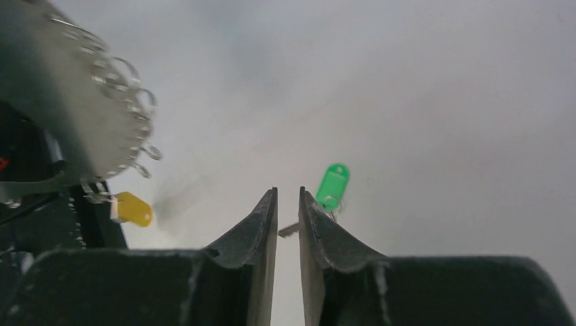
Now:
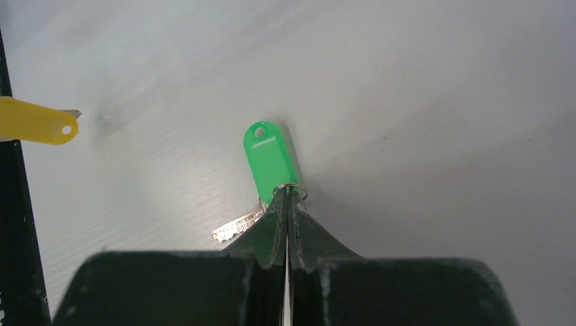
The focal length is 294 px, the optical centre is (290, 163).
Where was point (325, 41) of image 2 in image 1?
[331, 125]
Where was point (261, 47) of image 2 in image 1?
[293, 128]
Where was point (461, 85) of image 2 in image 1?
[405, 150]
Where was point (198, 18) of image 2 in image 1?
[247, 108]
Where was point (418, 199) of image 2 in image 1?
[392, 210]
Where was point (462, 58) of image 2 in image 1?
[404, 136]
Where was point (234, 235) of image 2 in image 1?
[288, 240]
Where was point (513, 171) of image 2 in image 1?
[435, 192]
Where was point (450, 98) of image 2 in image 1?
[401, 157]
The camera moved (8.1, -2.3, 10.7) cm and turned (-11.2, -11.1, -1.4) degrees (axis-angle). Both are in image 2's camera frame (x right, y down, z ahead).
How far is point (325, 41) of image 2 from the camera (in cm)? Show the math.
Match in image 1: (331, 125)
Lens distortion: small
Corrected for the turn = (331, 125) rotated by (11.2, 11.1, 1.4) degrees = (397, 62)
Parallax in x = 397 - 325 = 72 px
Pixels from centre = 397 - 290 = 107 px
Depth = (focal length * move right - pixels from centre * move ahead) / parallax = (294 * 8.1 - 107 * 10.7) / 72 = (2381.4 - 1144.9) / 72 = 1236.5 / 72 = 17.2 cm
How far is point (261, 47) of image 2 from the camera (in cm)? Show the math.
Match in image 1: (293, 128)
Lens distortion: small
Corrected for the turn = (293, 128) rotated by (11.2, 11.1, 1.4) degrees = (354, 67)
Parallax in x = 354 - 261 = 93 px
Pixels from centre = 354 - 290 = 64 px
Depth = (focal length * move right - pixels from centre * move ahead) / parallax = (294 * 8.1 - 64 * 10.7) / 93 = (2381.4 - 684.8) / 93 = 1696.6 / 93 = 18.2 cm
